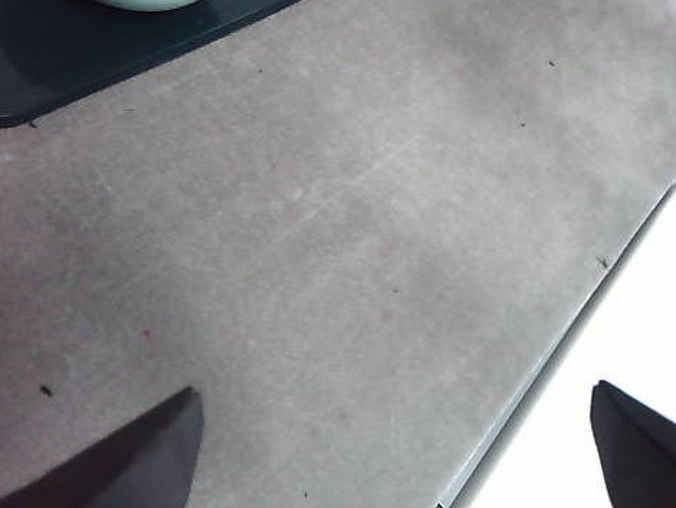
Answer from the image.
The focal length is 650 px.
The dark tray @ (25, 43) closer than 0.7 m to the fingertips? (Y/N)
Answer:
Y
